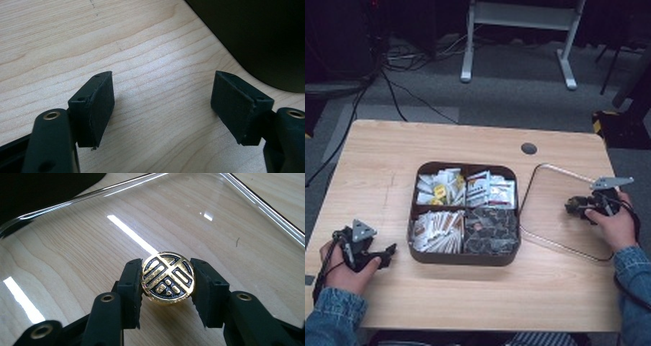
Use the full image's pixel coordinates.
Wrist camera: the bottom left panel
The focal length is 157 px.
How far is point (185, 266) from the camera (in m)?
0.09
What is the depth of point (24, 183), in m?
0.14
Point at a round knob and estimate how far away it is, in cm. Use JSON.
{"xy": [169, 278], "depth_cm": 8.4}
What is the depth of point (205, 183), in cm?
18.1
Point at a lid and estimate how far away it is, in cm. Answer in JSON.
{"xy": [223, 216], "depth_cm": 15.6}
